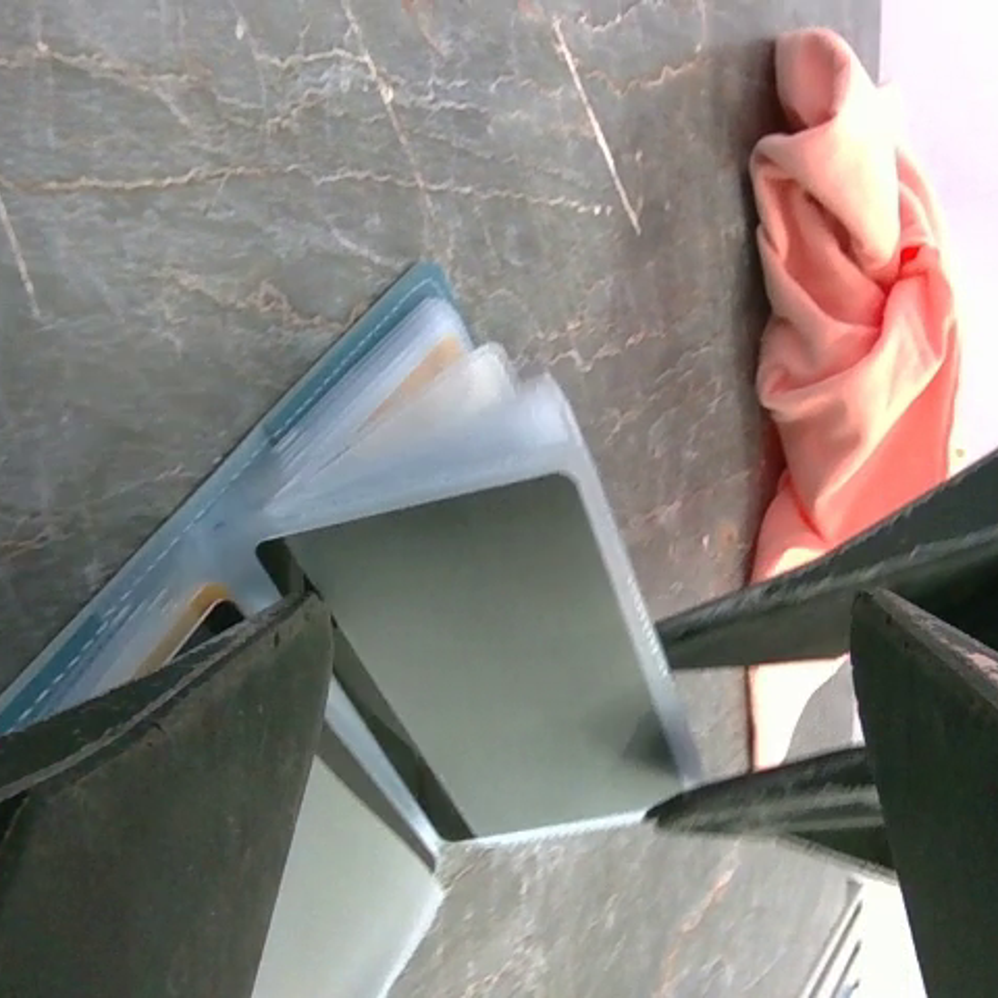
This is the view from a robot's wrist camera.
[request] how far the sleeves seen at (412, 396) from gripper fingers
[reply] 5.3cm
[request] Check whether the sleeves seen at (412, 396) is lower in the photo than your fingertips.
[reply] No
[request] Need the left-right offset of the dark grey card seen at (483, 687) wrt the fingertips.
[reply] Left 1.9cm
